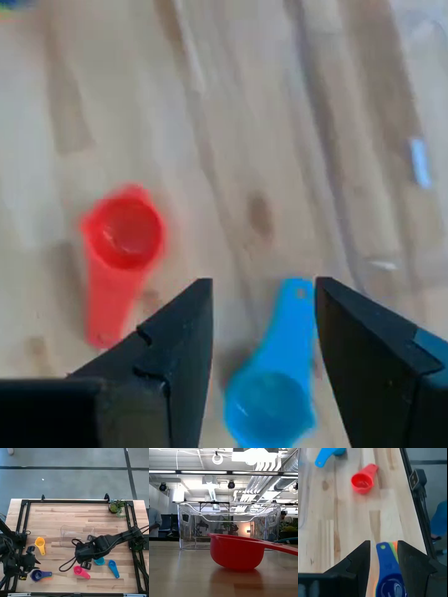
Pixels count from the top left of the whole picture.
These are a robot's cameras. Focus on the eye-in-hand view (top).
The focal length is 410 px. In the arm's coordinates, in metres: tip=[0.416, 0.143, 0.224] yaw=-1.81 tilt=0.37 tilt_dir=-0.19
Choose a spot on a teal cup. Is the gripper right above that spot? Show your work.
Teal cup: pixel (268, 372)
Spot straight below the gripper: (249, 250)
Error right in the picture ~ 0.014 m
Error up in the picture ~ -0.091 m
Picture right, in the arm's axes = (cos(yaw), sin(yaw)) = (cos(-1.81), sin(-1.81)) = (-0.237, -0.972)
Picture up, in the arm's axes = (-sin(yaw), cos(yaw)) = (0.972, -0.237)
Move = error right * picture right + error up * picture up = 0.014 * (-0.237, -0.972) + (-0.091) * (0.972, -0.237) = (-0.092, 0.008) m
Target = tip + move = (0.416, 0.143) + (-0.092, 0.008) = (0.324, 0.151) m
Distance to move = sqrt((-0.092)**2 + 0.008**2) = 0.092 m
Lined up (within 0.02 m)? 0.092 >= 0.02, so no
